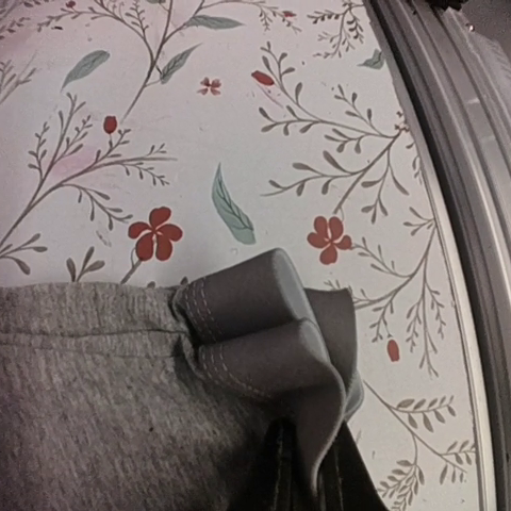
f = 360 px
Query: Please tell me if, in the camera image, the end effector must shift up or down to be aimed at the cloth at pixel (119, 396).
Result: up
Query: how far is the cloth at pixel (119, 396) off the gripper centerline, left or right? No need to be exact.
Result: left: 47 mm
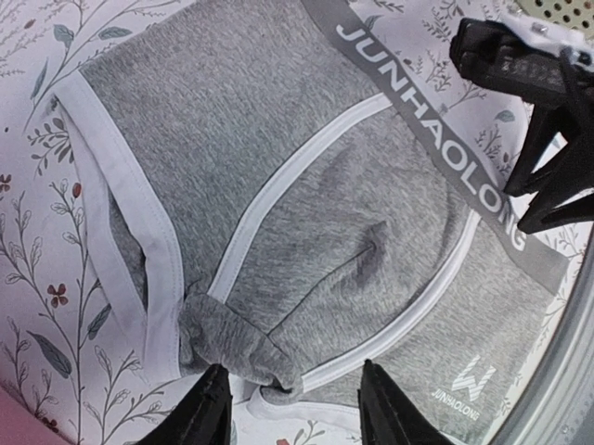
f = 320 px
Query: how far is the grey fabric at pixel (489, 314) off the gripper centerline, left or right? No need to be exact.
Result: right: 132 mm
